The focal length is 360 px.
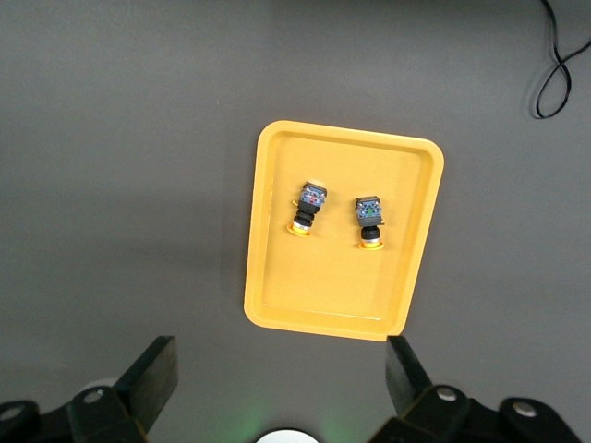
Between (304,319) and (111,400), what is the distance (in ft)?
1.69

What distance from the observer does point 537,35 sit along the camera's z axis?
0.47 meters

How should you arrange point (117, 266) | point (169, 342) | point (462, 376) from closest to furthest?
point (169, 342)
point (117, 266)
point (462, 376)

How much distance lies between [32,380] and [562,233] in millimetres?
973

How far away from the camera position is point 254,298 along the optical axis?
1.921 ft

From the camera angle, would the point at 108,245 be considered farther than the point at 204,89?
Yes

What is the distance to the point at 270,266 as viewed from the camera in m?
0.59

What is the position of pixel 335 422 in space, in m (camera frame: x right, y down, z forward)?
(0.072, 0.383, 0.682)

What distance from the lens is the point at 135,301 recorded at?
2.028 ft

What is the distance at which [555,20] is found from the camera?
46.8 cm

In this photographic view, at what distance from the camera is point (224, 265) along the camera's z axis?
591 mm

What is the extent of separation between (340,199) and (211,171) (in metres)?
0.20

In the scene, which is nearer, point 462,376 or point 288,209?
point 288,209

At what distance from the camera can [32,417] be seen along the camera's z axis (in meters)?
0.10

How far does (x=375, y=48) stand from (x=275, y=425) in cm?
68.0

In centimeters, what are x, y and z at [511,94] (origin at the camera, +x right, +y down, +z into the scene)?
(29.9, -18.0, 49.7)

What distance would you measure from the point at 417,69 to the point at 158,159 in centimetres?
39.9

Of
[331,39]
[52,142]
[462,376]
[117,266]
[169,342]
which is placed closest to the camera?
[169,342]

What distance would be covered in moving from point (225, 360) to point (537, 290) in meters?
0.55

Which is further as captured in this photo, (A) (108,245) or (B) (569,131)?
(A) (108,245)

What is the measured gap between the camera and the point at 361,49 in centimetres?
48.7

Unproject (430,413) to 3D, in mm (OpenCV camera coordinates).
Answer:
(36, 51, 96)

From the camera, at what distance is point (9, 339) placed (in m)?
0.65
